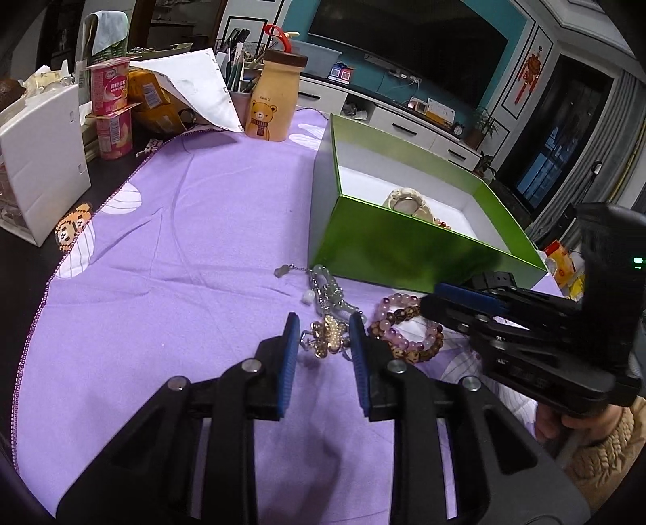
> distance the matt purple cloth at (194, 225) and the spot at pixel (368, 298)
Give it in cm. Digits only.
15.7
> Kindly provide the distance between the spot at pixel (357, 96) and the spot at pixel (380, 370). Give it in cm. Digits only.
194.1
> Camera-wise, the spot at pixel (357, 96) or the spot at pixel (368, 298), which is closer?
spot at pixel (368, 298)
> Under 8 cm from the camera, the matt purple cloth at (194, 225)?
No
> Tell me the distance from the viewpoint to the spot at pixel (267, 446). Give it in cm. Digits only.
10.3
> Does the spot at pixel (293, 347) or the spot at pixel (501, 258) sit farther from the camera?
spot at pixel (501, 258)
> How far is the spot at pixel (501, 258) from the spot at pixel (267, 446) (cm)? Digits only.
23.3
